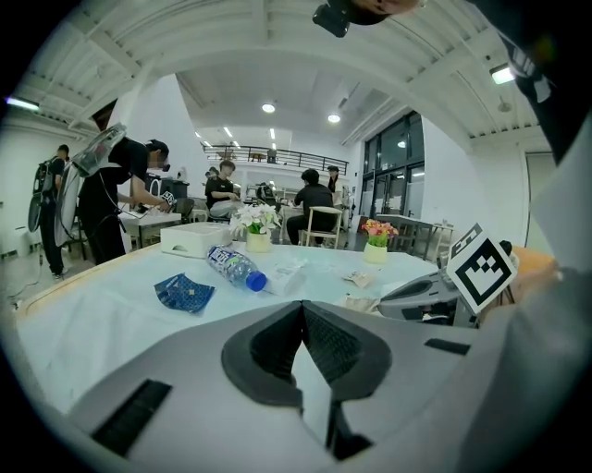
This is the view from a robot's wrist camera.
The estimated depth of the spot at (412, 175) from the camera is 340 centimetres.
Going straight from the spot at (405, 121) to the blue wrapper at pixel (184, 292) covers 614 centimetres.
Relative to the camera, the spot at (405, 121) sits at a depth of 319 centimetres.
